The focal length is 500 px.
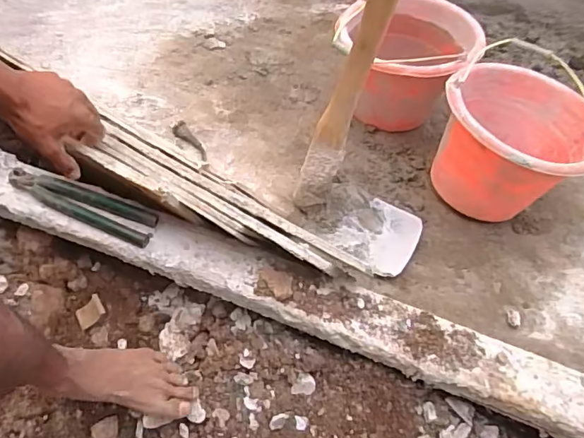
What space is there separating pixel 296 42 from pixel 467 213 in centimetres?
63.5

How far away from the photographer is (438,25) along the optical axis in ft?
3.737

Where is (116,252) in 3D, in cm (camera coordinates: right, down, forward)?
(-24.0, 4.6, 66.0)

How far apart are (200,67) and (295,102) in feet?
0.827

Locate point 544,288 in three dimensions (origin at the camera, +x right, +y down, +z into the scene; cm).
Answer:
(44.8, 12.6, 93.9)

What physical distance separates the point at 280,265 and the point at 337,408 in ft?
0.670

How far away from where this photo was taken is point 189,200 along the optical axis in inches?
24.41

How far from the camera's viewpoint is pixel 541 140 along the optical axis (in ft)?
3.254

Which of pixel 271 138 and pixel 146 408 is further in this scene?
pixel 271 138

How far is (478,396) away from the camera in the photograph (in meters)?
0.621

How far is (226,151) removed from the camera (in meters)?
1.045

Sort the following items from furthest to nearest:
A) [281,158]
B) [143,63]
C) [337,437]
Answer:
[143,63], [281,158], [337,437]

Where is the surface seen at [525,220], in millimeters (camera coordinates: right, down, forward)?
(453, 4, 1028)

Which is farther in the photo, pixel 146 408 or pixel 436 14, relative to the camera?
pixel 436 14

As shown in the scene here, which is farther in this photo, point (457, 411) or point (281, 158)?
point (281, 158)

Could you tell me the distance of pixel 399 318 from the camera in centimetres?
64.7

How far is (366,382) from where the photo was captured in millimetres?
664

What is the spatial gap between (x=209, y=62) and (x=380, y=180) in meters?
0.519

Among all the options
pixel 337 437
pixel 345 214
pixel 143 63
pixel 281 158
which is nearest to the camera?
pixel 337 437

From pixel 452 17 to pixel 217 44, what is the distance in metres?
0.548

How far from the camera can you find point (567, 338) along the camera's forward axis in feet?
2.900

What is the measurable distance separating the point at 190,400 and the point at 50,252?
31.8 cm

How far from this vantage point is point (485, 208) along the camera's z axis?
97.8cm
